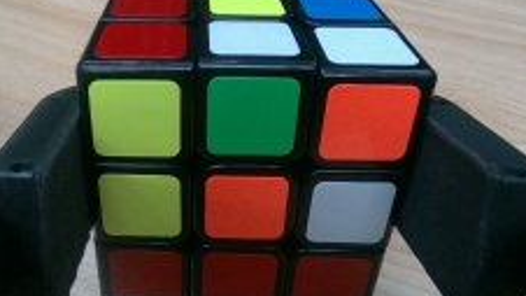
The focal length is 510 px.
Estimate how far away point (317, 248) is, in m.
0.090
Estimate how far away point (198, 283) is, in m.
0.095
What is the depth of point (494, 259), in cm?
6.8
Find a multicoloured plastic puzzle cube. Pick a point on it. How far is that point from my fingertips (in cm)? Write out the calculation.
Where the fingertips would meet: pixel (230, 129), depth ≈ 11.2 cm
Multicoloured plastic puzzle cube: pixel (257, 82), depth ≈ 7.7 cm
Forward = object depth - fingertip depth = 7.7 - 11.2 = -3.5 cm
Right of the fingertips ≈ 0.1 cm
Down from the fingertips ≈ -0.9 cm
Total distance = sqrt(forward^2 + right^2 + down^2) = sqrt((-3.5)^2 + 0.1^2 + (-0.9)^2) = 3.6 cm
